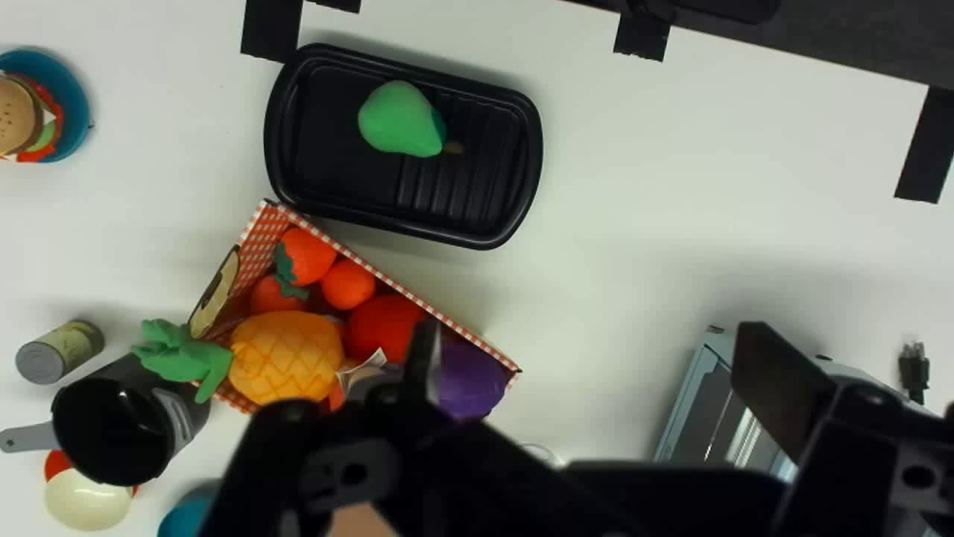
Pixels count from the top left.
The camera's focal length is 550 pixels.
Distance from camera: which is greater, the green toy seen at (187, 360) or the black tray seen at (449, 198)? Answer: That would be the black tray.
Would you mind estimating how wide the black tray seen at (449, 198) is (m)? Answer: I'd say 0.152 metres.
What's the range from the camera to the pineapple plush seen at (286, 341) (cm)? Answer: Depth: 45.7 centimetres.
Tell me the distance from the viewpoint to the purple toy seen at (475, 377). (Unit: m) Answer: 0.470 metres or so.
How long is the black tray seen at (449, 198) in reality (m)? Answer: It comes to about 0.257 metres.
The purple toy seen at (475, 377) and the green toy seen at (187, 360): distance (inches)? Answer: ~9.2 inches
